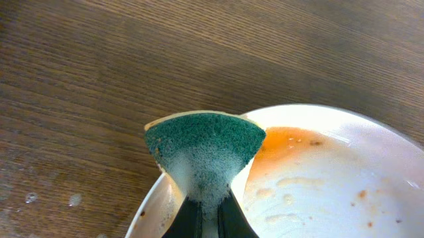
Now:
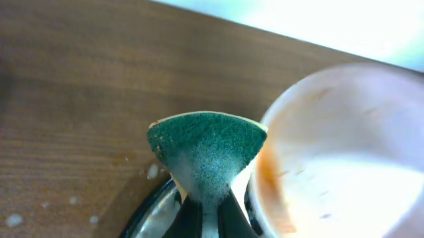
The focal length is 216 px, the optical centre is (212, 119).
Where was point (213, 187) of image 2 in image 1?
moved
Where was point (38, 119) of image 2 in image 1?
[49, 57]
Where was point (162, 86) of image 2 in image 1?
[244, 41]
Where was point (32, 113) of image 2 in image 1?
[42, 46]
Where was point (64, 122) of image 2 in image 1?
[87, 70]
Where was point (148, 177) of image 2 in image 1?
hidden
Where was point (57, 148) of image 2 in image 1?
[68, 108]
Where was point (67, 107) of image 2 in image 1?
[95, 47]
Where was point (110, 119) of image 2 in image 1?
[156, 77]
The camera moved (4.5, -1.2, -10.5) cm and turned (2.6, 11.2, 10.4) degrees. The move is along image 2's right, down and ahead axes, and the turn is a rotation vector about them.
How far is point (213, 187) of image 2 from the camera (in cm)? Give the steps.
Same point in image 1: it moved, so can't triangulate
Depth ≈ 8.1 cm
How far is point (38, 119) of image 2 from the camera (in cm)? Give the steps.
Same point in image 1: (49, 57)
Lens distortion: small
Corrected for the turn = (49, 57) rotated by (-2.6, -11.2, -10.4) degrees = (-38, 96)
Parallax in x = -38 - 38 = -76 px
Pixels from centre = -38 - 212 = -250 px
Depth = (focal length × move right - pixels from centre × move ahead) / parallax = (216 × 4.5 - (-250) × (-10.5)) / (-76) = (972 - 2625) / (-76) = -1653 / (-76) = 21.8 cm
